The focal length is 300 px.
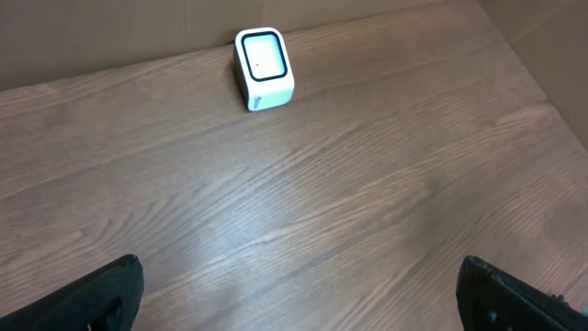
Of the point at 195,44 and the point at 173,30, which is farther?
the point at 195,44

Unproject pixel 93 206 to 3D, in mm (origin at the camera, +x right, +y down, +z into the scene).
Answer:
(-302, 60, 442)

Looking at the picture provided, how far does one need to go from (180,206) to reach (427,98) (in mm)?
593

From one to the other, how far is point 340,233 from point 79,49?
20.85 inches

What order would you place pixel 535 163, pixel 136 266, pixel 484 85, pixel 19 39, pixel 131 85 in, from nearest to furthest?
pixel 136 266, pixel 19 39, pixel 131 85, pixel 535 163, pixel 484 85

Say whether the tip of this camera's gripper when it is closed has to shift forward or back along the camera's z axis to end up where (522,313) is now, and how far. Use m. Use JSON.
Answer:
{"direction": "back", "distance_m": 0.031}

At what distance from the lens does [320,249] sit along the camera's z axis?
0.514 metres

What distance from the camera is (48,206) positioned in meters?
0.426

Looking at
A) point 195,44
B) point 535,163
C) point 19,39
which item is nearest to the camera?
point 19,39

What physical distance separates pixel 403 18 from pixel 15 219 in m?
0.901

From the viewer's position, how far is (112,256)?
1.400 feet

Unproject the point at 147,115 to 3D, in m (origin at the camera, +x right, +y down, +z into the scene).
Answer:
(-0.254, -0.088, 0.511)

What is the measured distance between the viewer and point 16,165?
43.3 cm

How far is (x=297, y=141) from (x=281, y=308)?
0.958ft

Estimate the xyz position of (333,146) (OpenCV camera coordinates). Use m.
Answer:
(0.074, -0.039, 0.591)

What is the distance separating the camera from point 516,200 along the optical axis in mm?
677

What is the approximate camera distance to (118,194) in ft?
1.498

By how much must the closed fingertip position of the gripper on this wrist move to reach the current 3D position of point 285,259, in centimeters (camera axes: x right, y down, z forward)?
(-1.6, 12.0, 39.7)

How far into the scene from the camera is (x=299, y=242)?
1.668ft

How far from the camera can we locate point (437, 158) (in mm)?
654

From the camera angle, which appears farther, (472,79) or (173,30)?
(472,79)

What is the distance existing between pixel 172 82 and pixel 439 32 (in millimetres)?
703

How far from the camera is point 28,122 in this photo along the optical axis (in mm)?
456

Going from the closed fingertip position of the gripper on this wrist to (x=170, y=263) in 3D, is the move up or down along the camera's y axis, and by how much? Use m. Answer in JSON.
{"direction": "down", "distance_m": 0.111}

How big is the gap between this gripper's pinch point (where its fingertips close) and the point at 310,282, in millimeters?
426

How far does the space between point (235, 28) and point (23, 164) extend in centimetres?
41.6

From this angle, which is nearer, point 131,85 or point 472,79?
point 131,85
